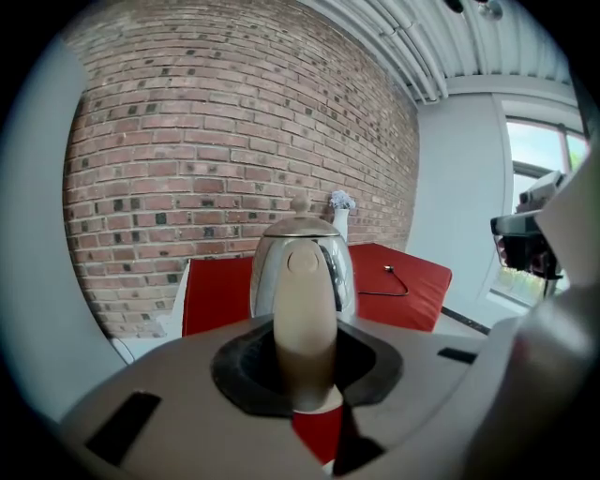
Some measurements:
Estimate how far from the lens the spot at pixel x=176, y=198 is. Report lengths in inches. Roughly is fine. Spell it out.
Fifteen inches.
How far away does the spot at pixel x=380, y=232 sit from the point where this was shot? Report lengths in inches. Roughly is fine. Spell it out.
Forty-four inches.
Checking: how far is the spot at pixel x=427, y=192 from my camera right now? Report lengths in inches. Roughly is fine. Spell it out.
Fifty-three inches.
